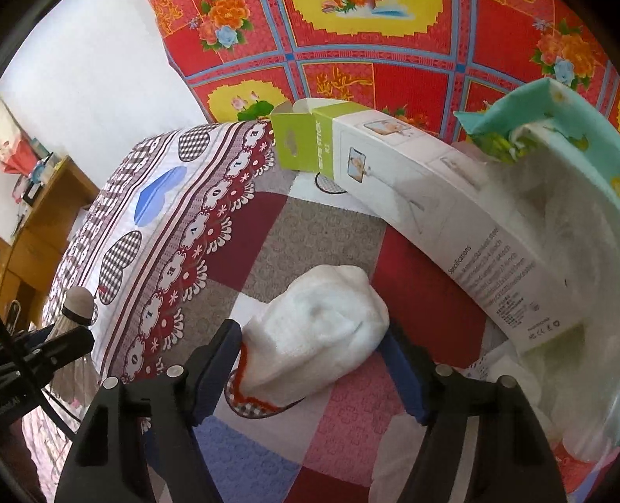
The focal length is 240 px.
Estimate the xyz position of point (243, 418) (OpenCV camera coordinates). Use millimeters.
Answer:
(-36, 89, 104)

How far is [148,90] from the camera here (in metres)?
0.212

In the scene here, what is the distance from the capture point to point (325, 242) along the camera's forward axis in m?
0.148

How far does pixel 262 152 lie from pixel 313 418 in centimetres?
21.0

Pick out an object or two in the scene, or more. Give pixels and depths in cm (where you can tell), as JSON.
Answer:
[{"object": "teal packet", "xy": [545, 115]}, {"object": "crumpled white wad", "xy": [321, 310], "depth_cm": 9.7}, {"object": "clear plastic bag", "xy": [564, 232]}, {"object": "wooden shelf", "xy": [44, 217]}, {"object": "shuttlecock", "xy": [77, 306]}, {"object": "red floral cloth", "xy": [368, 45]}]

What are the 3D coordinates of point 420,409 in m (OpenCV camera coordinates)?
(0.036, 0.051, 0.061)

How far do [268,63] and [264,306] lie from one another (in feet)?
0.672

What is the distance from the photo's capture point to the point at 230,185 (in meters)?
0.194

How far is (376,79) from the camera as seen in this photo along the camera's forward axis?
159 mm

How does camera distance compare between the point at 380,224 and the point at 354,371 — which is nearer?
the point at 354,371

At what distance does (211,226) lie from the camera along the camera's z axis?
0.574 feet

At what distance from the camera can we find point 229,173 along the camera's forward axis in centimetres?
20.3

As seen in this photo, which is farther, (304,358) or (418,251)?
(418,251)

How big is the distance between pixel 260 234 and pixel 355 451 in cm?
14.3

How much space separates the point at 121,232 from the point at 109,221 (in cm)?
5.4

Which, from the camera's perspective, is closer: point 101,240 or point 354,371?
point 354,371

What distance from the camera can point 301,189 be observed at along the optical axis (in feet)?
0.570

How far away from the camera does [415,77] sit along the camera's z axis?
0.471ft
